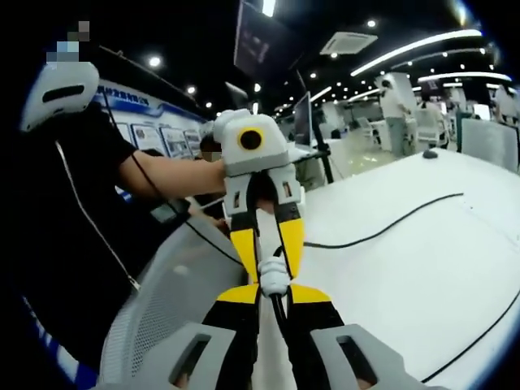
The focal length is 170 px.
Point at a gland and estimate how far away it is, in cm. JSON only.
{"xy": [274, 280], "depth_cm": 10.5}
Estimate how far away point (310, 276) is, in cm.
29.2
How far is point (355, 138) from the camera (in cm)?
437.0
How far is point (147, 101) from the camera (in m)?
1.980
